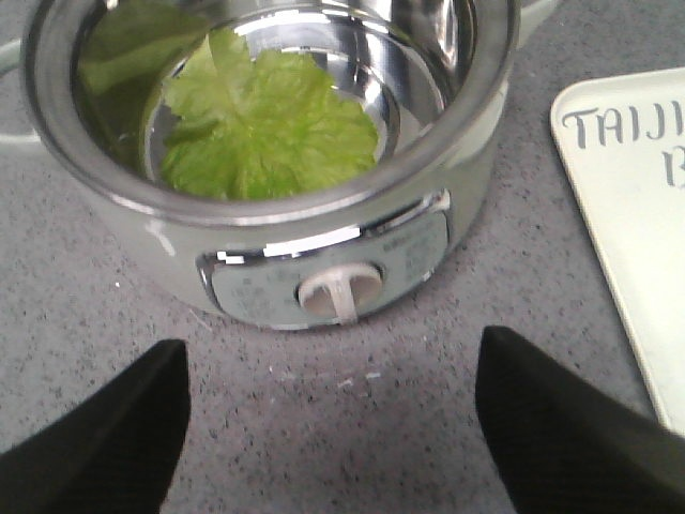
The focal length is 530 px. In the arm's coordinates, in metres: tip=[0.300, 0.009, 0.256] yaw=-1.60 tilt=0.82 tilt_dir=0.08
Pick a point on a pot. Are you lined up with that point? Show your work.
Pot: at (322, 257)
Going straight down, the gripper lands at: (361, 436)
Offset right in the image ≈ -0.010 m
Offset up in the image ≈ 0.061 m
Image right, in the arm's axes = (cos(yaw), sin(yaw)) = (cos(-1.60), sin(-1.60)) = (-0.029, -1.000)
Image up, in the arm's axes = (-sin(yaw), cos(yaw)) = (1.000, -0.029)
Move = offset right × image right + offset up × image up = -0.010 × (-0.029, -1.000) + 0.061 × (1.000, -0.029) = (0.061, 0.008) m
Goal = tip + move = (0.300, 0.009) + (0.061, 0.008) = (0.361, 0.017) m
Distance to move = √(0.061² + 0.008²) = 0.062 m
Lined up (within 0.02 m)? 0.062 ≥ 0.02, so no
